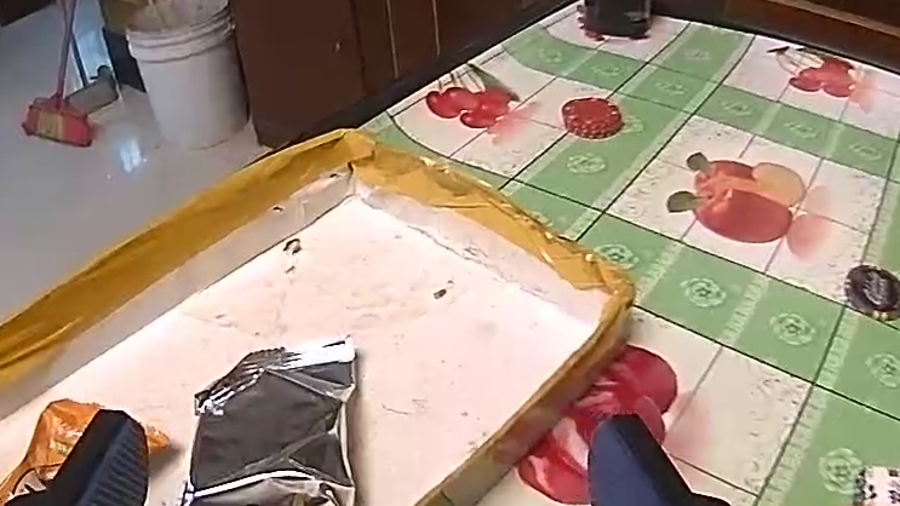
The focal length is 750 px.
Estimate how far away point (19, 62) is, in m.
2.86
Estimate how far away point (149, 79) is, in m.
1.97
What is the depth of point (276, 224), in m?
0.39
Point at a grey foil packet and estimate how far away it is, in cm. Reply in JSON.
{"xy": [273, 477], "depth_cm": 25.5}
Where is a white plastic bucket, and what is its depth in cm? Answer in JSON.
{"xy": [178, 39], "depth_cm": 186.1}
